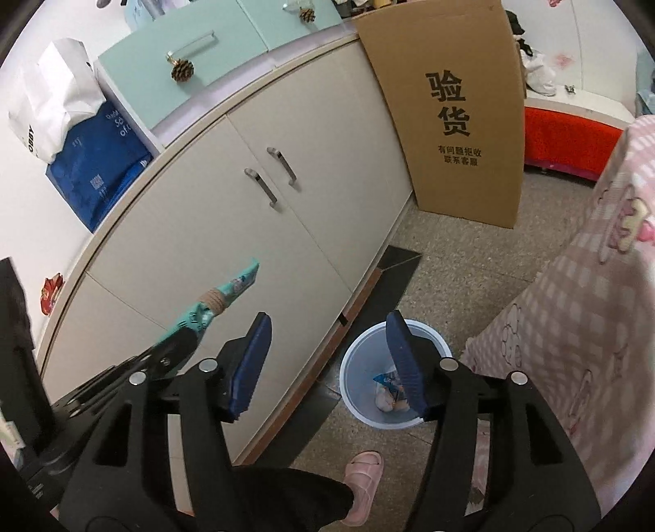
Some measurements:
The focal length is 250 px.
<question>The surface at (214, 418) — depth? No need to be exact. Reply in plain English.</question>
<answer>The camera sees the surface at (214, 418) at a depth of 54 mm.</answer>
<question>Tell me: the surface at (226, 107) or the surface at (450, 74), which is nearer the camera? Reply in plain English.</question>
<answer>In this photo, of the surface at (226, 107) and the surface at (450, 74), the one closer to the camera is the surface at (226, 107).</answer>
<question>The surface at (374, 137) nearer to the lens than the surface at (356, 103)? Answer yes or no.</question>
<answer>No</answer>
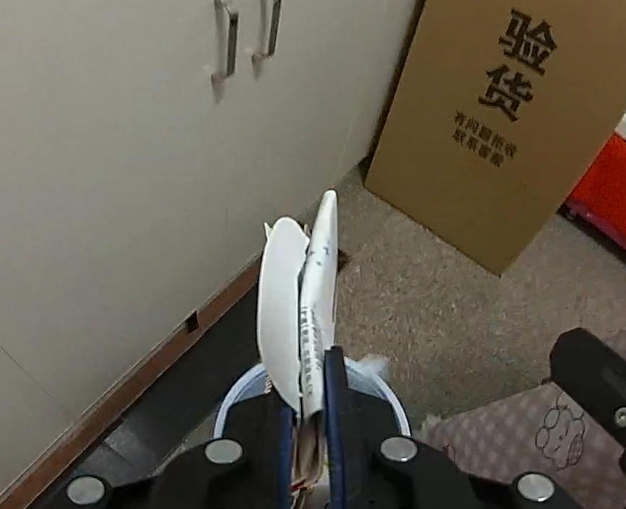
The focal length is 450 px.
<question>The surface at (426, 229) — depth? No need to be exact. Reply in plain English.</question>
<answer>The camera sees the surface at (426, 229) at a depth of 1107 mm.</answer>
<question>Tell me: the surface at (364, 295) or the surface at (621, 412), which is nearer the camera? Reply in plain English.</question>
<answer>In this photo, of the surface at (364, 295) and the surface at (621, 412), the one closer to the camera is the surface at (621, 412).</answer>
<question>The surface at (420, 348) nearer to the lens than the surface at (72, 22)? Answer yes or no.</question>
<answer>No</answer>
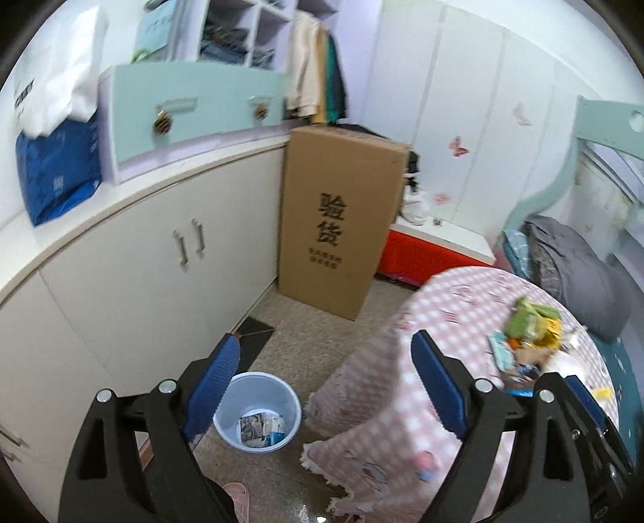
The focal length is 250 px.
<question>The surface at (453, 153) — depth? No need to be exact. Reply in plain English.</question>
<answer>The camera sees the surface at (453, 153) at a depth of 1221 mm.</answer>
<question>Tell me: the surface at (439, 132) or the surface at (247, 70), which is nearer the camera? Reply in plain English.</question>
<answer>In this photo, of the surface at (439, 132) and the surface at (247, 70), the one closer to the camera is the surface at (247, 70).</answer>
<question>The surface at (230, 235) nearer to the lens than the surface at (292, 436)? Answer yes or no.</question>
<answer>No</answer>
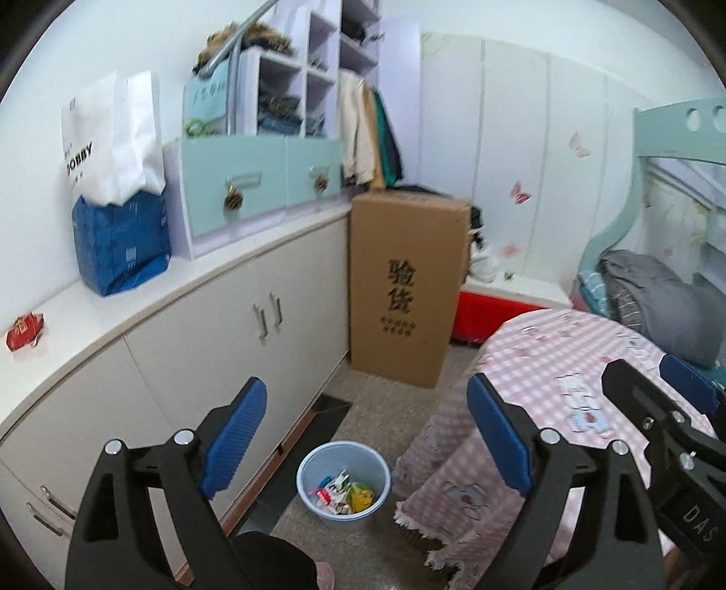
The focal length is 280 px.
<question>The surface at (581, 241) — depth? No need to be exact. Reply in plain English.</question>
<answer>The camera sees the surface at (581, 241) at a depth of 1286 mm.</answer>
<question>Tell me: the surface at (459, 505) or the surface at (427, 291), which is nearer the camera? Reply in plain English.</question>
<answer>In this photo, of the surface at (459, 505) and the surface at (427, 291), the one closer to the camera is the surface at (459, 505).</answer>
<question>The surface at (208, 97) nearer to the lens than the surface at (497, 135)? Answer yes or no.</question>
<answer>Yes</answer>
